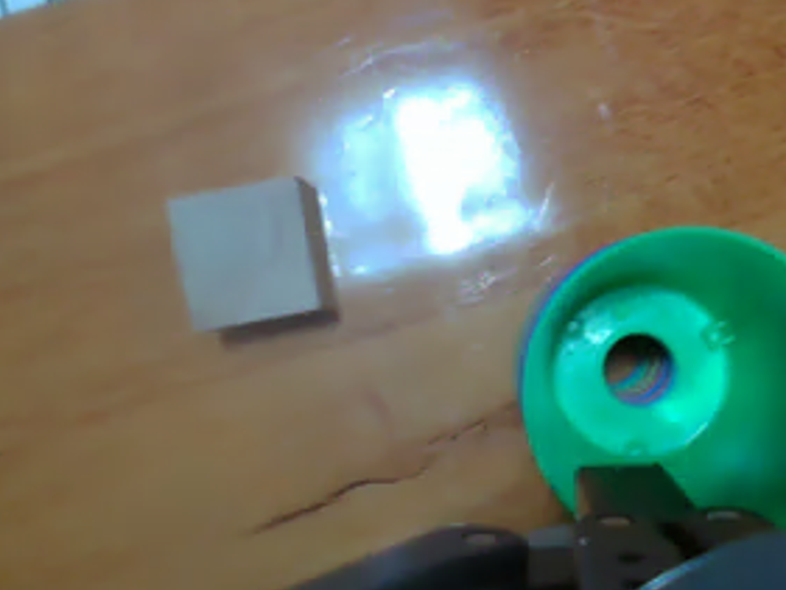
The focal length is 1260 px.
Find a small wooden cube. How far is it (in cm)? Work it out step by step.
Location: (247, 230)
Edge pixels: (180, 266), (323, 241)
Apparent span = √((323 − 180)² + (266 − 241)²) = 145 px
Physical span ≈ 5.1 cm
Distance = focal length × physical span ÷ apparent span = 1260 × 5.1 ÷ 145 = 44.3 cm
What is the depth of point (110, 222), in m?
0.50
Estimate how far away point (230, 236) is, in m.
0.44
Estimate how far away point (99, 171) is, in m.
0.50
